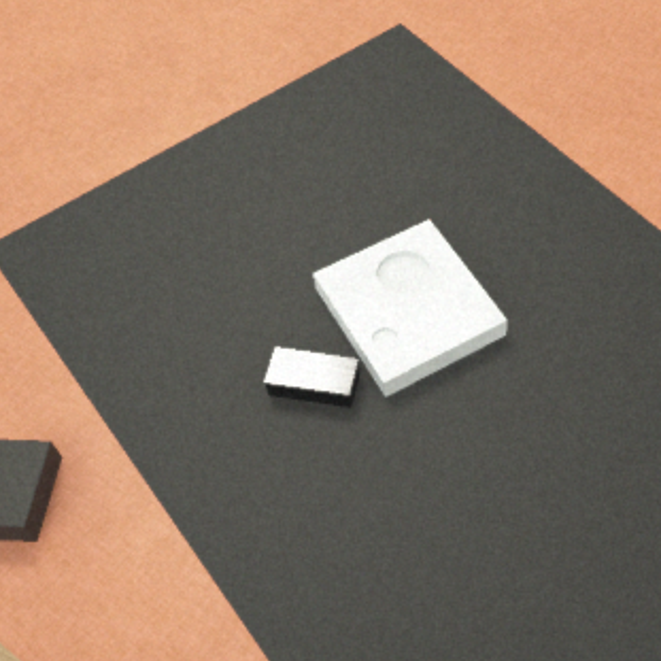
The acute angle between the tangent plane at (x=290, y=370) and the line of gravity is 90°.
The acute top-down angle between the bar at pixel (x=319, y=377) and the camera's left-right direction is 14°.
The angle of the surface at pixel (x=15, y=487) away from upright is 90°.
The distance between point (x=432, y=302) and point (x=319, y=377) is 4 inches.
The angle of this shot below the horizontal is 56°.
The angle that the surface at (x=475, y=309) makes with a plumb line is 90°.
